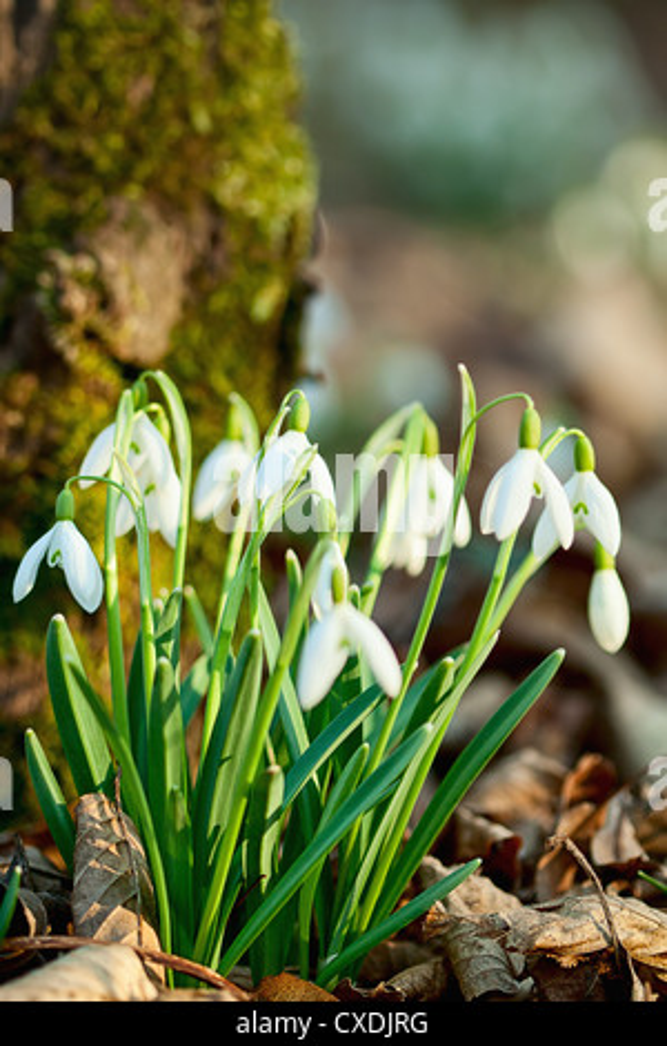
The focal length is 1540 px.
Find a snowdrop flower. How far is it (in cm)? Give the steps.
Pixel: (341, 646)
Edge pixels: (314, 706), (345, 577)
Apparent size = √((345 − 314)² + (706 − 577)²) = 133 px
True size ≈ 2.8 cm
Distance = focal length × true size ÷ apparent size = 1540 × 2.8 ÷ 133 = 32.4 cm
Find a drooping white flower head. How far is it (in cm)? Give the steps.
Pixel: (525, 488)
Edge pixels: (514, 533), (530, 408)
Apparent size = √((530 − 514)² + (533 − 408)²) = 126 px
True size ≈ 3.0 cm
Distance = focal length × true size ÷ apparent size = 1540 × 3.0 ÷ 126 = 36.7 cm
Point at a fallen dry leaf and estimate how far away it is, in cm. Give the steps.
Pixel: (110, 877)
Edge pixels: (94, 795), (125, 942)
Apparent size = √((125 − 94)² + (942 − 795)²) = 150 px
True size ≈ 3.6 cm
Distance = focal length × true size ÷ apparent size = 1540 × 3.6 ÷ 150 = 37.0 cm
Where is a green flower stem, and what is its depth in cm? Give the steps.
Pixel: (254, 753)
Edge pixels: (201, 958), (325, 539)
Apparent size = √((325 − 201)² + (958 − 539)²) = 437 px
True size ≈ 10.4 cm
Distance = focal length × true size ÷ apparent size = 1540 × 10.4 ÷ 437 = 36.6 cm
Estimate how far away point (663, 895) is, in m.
0.445
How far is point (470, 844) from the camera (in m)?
0.470
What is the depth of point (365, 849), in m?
0.386
